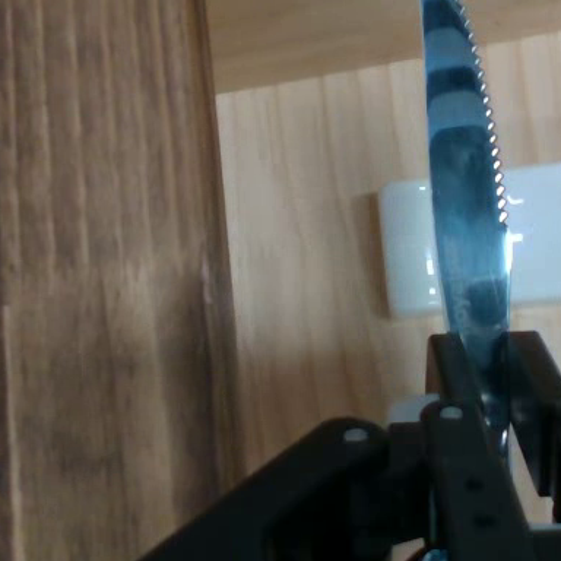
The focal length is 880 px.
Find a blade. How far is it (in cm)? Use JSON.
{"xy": [468, 192], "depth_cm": 19.3}
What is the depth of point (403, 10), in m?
0.274
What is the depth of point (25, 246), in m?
0.207
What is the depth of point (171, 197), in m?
0.203
